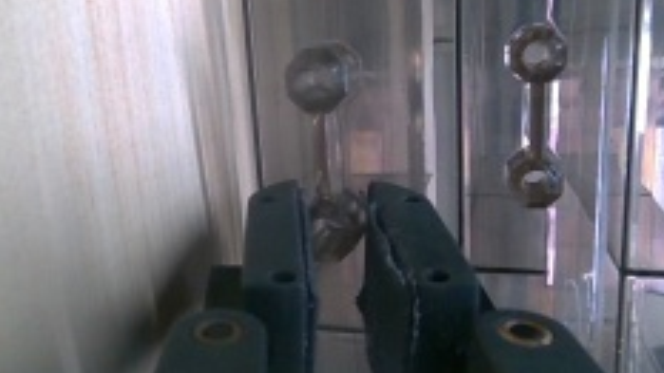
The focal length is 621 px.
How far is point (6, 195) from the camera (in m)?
0.063
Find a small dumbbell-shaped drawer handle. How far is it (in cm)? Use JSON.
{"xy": [323, 81], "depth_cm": 9.3}
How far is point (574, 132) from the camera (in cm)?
12.5
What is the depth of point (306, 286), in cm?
7.5
